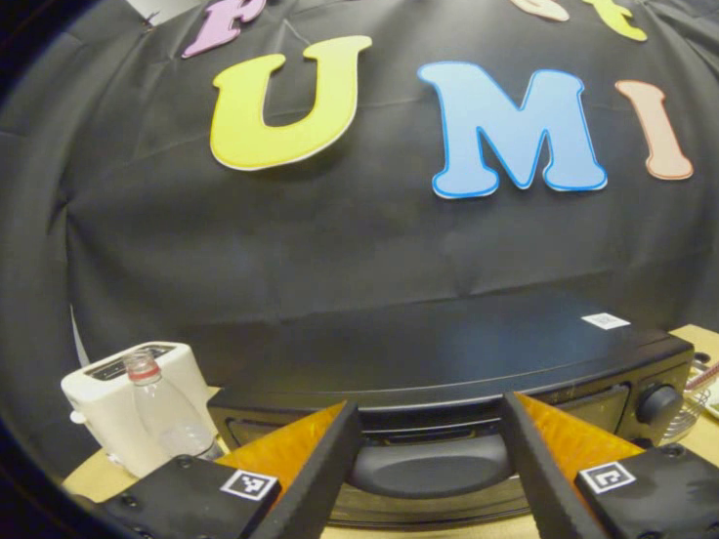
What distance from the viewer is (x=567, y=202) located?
1.538 ft

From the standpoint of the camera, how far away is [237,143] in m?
0.517

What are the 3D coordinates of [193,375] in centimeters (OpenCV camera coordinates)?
(-26.4, 18.1, 41.0)

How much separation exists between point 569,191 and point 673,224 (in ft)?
1.044

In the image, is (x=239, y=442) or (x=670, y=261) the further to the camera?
(x=670, y=261)

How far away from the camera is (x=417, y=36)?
48.4cm

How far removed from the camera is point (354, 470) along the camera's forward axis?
11.8cm

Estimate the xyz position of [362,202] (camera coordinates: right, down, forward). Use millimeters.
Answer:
(3, -126, 510)

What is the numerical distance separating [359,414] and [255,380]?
98 mm

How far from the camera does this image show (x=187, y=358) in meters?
0.409

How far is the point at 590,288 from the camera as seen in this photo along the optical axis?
1.546 feet

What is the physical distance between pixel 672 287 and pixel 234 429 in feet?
2.729

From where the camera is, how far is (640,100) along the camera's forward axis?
0.416 meters

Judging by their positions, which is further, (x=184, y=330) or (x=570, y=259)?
(x=184, y=330)

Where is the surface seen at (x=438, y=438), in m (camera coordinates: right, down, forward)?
(0.039, 0.109, 0.149)

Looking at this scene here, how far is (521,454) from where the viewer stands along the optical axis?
9.0 cm

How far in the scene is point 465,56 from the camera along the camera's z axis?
1.553 feet

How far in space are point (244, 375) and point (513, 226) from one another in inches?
18.86

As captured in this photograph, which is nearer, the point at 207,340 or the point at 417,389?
the point at 417,389

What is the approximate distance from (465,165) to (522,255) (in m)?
0.206

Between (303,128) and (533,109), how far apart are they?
440 mm
